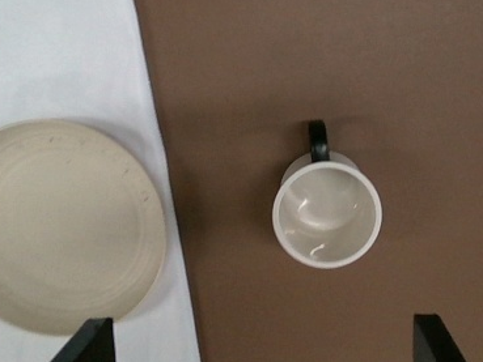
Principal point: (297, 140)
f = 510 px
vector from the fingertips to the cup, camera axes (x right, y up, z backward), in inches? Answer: [1.7, -0.4, -14.3]
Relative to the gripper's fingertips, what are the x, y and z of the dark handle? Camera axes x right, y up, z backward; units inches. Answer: [1.2, 2.1, -12.1]
